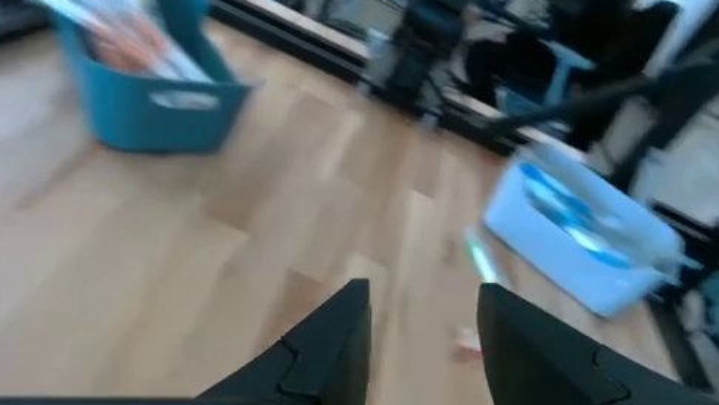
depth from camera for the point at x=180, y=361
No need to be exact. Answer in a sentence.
It's about 292 mm away.
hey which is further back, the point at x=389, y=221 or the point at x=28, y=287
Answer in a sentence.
The point at x=389, y=221 lies farther out.
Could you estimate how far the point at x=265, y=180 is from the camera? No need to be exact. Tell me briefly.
About 461 mm from the camera.
